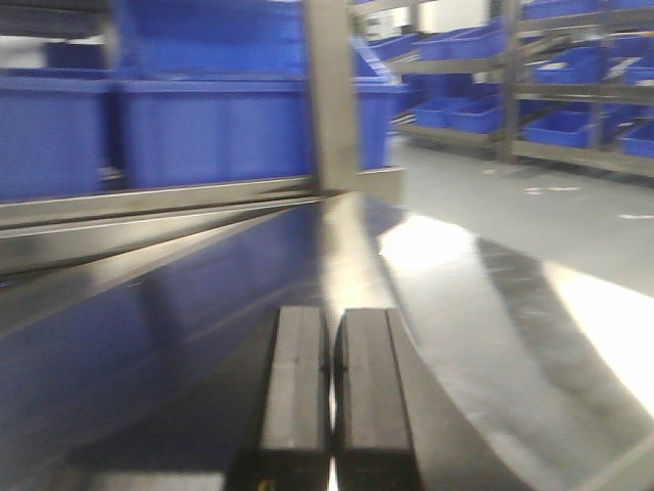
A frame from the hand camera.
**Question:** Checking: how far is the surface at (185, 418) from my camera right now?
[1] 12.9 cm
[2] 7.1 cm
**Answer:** [2]

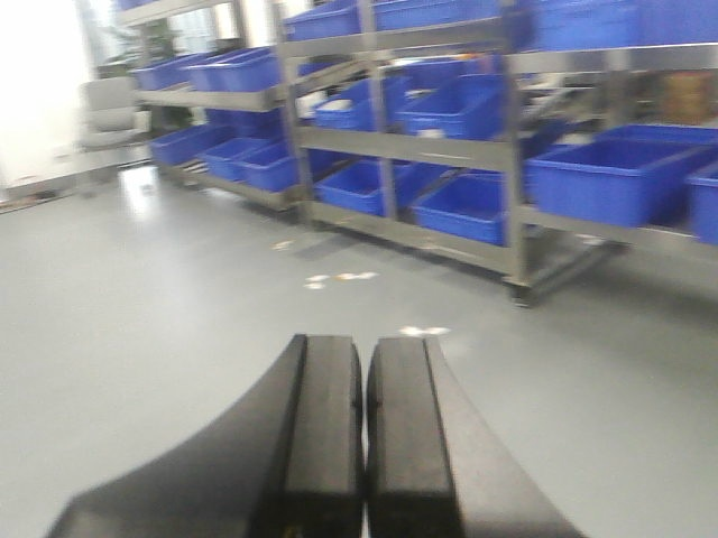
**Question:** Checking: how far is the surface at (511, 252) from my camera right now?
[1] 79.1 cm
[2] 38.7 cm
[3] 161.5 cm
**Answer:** [3]

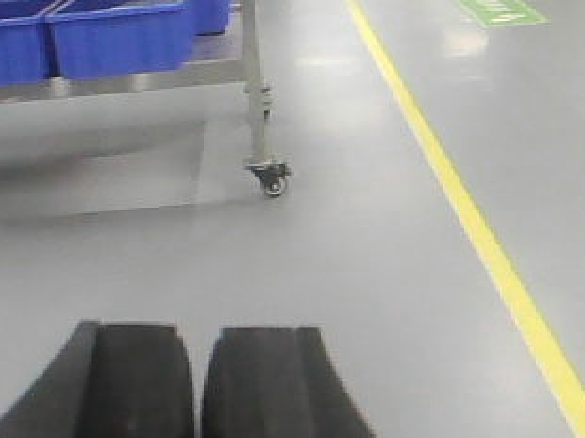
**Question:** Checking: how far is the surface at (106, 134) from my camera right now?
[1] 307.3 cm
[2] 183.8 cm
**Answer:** [1]

